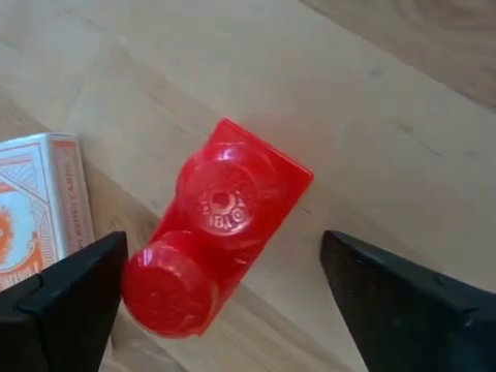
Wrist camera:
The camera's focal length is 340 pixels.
After exchanging the two side halves of this picture, would the right half contain the part of the card box located at column 3, row 218?
Yes

If the card box located at column 3, row 218 swapped spots with whatever lies at the centre of the frame, would the centre item head right or left?
Left

